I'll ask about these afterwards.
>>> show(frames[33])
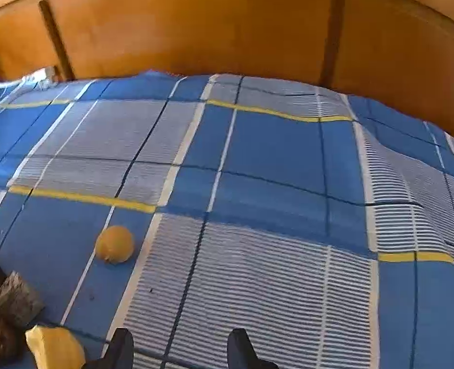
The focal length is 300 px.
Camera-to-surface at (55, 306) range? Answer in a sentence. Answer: The camera sees the surface at (55, 306) at a depth of 16.7 centimeters.
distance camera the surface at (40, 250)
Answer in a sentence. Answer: Judging by eye, the surface at (40, 250) is 19.7 centimeters from the camera.
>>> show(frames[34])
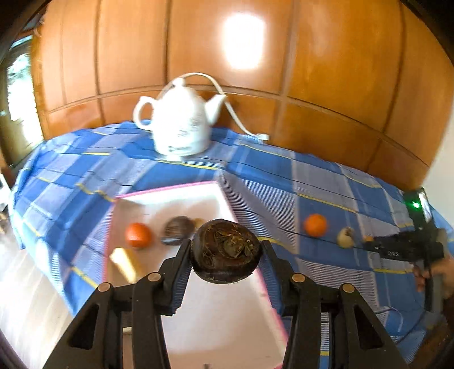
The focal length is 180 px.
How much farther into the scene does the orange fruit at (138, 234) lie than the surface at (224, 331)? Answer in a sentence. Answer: The depth of the orange fruit at (138, 234) exceeds that of the surface at (224, 331) by 5.3 centimeters.
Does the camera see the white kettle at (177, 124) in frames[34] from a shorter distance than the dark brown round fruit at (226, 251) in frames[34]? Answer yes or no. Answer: No
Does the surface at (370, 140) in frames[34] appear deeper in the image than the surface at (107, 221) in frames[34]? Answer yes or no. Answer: Yes
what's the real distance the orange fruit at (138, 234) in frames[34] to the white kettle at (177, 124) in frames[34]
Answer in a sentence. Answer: The straight-line distance between the orange fruit at (138, 234) in frames[34] and the white kettle at (177, 124) in frames[34] is 25.9 centimeters.
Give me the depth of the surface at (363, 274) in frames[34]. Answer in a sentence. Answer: The range from the camera to the surface at (363, 274) in frames[34] is 21.3 centimeters.
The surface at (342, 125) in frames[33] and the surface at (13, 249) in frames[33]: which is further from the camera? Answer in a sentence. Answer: Between the surface at (13, 249) in frames[33] and the surface at (342, 125) in frames[33], the one that lies farther from the camera is the surface at (342, 125) in frames[33].
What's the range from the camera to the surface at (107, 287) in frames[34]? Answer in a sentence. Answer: The range from the camera to the surface at (107, 287) in frames[34] is 6.1 centimeters.
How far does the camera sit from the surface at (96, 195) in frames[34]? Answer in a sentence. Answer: The surface at (96, 195) in frames[34] has a depth from the camera of 28.7 centimeters.
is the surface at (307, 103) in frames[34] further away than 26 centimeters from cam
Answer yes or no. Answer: Yes
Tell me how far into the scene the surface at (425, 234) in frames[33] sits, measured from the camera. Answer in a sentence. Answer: The distance between the lens and the surface at (425, 234) in frames[33] is 19.9 centimeters.
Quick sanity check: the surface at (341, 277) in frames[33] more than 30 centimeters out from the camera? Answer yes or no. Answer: No
